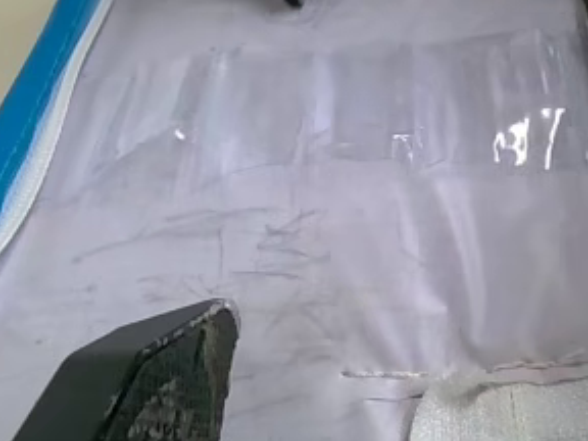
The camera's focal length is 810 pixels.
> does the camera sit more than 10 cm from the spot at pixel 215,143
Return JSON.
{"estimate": true}
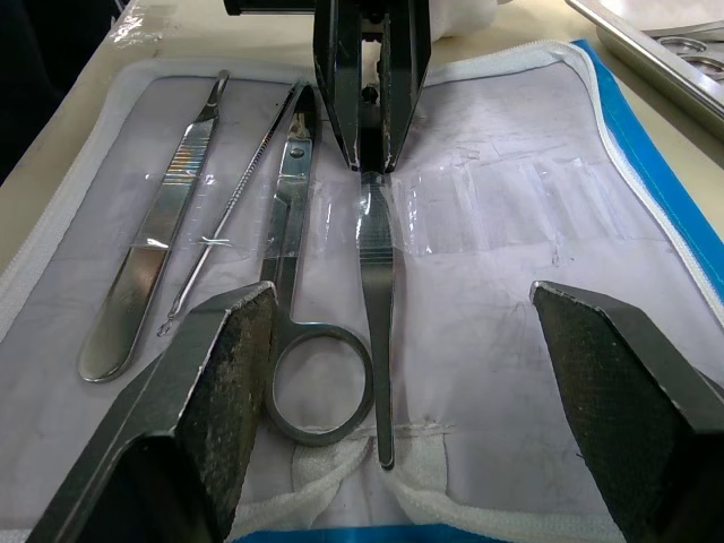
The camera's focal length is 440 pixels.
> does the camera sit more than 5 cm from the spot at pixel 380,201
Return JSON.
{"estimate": true}
